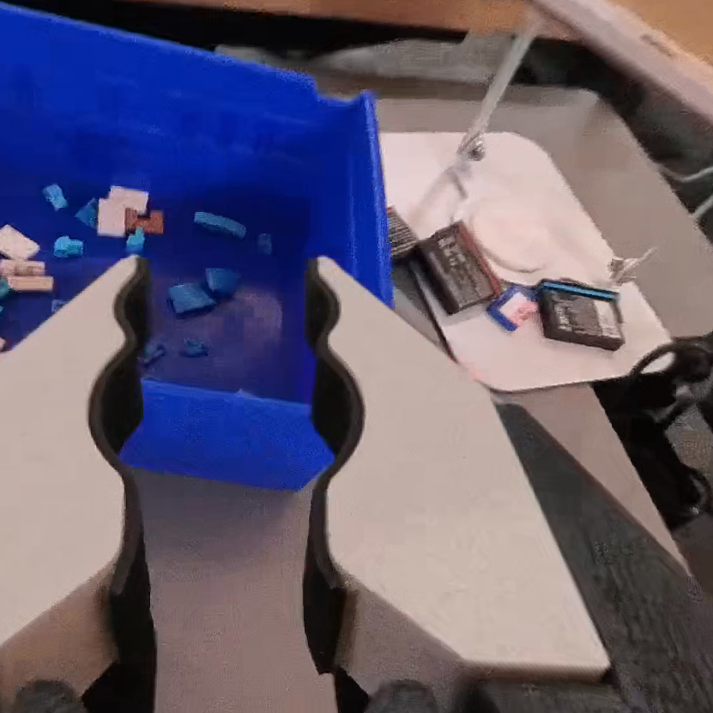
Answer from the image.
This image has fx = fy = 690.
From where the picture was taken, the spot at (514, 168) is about 55.9 cm away.
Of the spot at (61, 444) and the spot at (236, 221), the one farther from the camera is the spot at (236, 221).
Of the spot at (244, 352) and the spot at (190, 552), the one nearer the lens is the spot at (190, 552).
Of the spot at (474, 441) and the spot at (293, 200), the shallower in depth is the spot at (474, 441).
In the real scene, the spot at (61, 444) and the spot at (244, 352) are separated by 30.7 cm, point to point.
